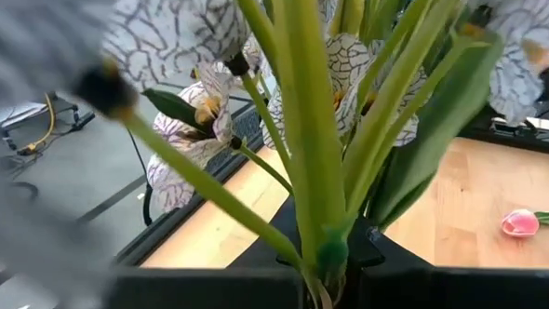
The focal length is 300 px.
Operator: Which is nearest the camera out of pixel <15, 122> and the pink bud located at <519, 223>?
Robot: The pink bud located at <519, 223>.
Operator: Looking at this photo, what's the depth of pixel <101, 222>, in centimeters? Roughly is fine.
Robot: Roughly 167 cm.
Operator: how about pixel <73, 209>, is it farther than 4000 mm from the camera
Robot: No.
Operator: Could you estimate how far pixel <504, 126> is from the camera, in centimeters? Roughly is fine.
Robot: Roughly 59 cm.
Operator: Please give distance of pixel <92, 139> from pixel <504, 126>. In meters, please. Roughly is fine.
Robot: Roughly 2.71 m.
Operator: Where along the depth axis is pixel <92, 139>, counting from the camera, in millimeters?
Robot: Roughly 2474 mm.
